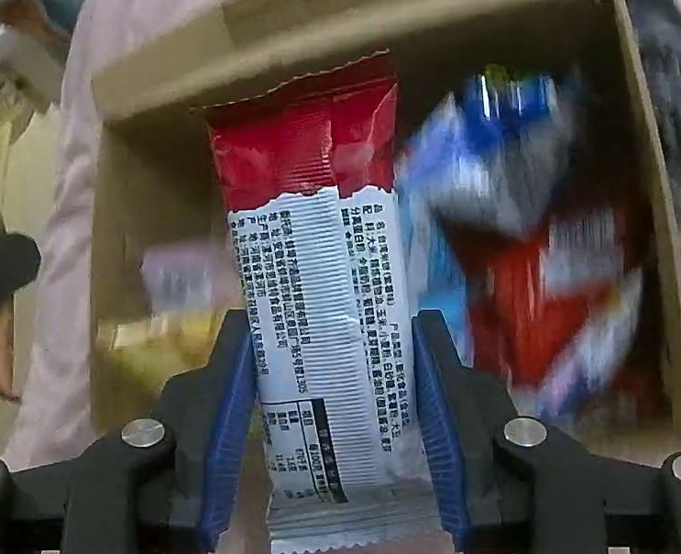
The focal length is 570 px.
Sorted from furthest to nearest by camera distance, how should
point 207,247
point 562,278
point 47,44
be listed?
point 47,44, point 207,247, point 562,278

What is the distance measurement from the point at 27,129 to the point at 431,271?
7.259ft

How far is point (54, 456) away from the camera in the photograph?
374mm

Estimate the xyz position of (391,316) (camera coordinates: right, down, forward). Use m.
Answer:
(0.010, 0.008, 0.113)

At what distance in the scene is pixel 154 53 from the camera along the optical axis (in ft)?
1.131

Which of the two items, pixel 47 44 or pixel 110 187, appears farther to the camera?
pixel 47 44

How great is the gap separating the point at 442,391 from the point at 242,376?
3.6 cm

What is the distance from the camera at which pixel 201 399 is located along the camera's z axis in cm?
9.2

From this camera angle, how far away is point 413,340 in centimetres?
11.4

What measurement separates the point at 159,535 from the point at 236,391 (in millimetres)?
33

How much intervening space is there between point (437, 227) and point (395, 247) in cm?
13.1

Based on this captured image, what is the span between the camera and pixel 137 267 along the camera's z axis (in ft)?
1.036

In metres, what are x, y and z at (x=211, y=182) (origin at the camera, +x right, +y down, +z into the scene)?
(-0.090, -0.065, 0.384)

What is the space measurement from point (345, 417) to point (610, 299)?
155 mm

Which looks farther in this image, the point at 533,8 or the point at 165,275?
the point at 165,275

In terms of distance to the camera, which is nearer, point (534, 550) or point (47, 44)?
point (534, 550)

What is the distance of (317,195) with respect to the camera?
11.2 cm

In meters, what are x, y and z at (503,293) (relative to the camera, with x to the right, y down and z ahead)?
(0.073, 0.009, 0.249)

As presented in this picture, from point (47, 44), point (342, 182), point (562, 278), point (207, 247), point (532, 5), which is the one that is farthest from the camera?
point (47, 44)

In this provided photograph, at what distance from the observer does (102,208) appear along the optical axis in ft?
0.969

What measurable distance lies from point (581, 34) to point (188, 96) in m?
0.198

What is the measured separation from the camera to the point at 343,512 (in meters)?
0.117

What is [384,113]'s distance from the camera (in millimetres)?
113
